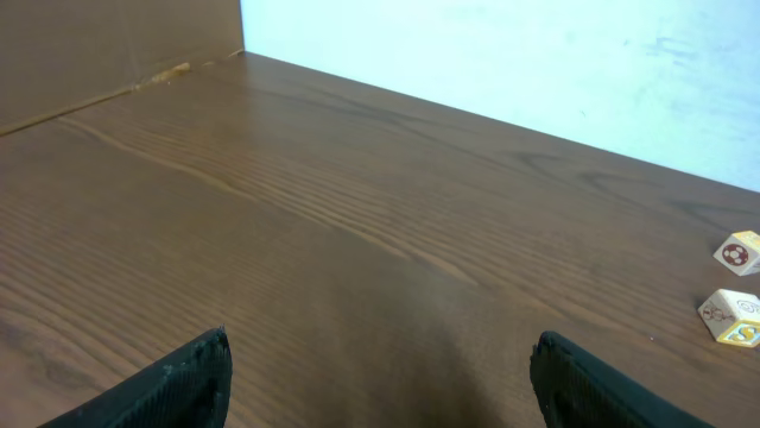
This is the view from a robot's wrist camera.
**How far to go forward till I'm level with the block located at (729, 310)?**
163 mm.

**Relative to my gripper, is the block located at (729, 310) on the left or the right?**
Right.

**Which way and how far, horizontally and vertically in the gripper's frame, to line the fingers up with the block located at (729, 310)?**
Right 269 mm, down 124 mm.

